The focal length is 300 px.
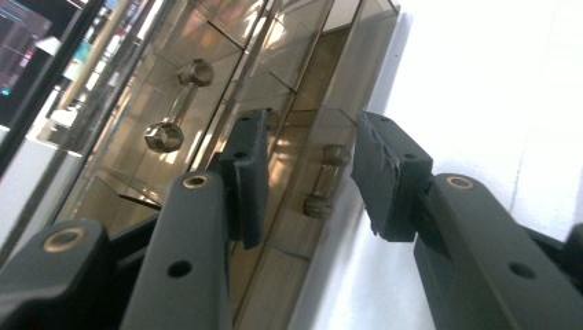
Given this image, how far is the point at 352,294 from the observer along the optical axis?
125 millimetres

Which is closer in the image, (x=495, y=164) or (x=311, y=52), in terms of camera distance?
(x=495, y=164)

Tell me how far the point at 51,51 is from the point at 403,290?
1.488 m

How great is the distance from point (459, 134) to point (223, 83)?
9.8cm

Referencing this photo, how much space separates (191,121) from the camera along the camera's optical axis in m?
0.110

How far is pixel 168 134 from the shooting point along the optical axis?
0.099m

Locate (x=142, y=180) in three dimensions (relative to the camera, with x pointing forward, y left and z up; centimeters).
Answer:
(10.2, 5.1, -0.5)

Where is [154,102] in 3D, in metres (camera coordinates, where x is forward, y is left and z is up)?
(0.101, 0.047, 0.021)

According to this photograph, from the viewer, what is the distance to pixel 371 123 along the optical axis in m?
0.106

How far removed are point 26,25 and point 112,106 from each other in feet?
4.716

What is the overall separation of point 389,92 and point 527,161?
0.235ft

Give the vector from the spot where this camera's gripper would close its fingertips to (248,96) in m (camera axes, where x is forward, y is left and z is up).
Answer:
(0.018, 0.023, 0.024)

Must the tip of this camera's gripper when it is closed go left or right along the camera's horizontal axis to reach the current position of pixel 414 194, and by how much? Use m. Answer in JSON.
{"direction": "right", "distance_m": 0.031}

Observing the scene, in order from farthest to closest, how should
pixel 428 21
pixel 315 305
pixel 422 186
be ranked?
pixel 428 21 → pixel 315 305 → pixel 422 186

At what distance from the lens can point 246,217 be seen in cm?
8.6

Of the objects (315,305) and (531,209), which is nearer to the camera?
(531,209)

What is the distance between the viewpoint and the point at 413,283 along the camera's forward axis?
110 mm

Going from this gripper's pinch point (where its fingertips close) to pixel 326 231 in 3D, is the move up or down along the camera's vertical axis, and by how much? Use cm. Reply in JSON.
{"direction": "down", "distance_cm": 3.7}

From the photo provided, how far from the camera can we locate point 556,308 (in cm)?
4.7

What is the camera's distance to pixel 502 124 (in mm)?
111

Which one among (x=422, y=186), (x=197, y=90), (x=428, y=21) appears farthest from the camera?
(x=428, y=21)

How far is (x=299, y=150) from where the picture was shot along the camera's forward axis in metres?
0.133

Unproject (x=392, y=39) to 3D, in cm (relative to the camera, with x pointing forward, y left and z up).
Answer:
(17.0, -5.8, 7.2)

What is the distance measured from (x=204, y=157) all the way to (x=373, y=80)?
102 millimetres

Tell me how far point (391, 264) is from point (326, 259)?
31mm

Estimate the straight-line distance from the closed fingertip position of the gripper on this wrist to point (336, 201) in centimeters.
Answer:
5.1

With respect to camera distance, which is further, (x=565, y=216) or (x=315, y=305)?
(x=315, y=305)
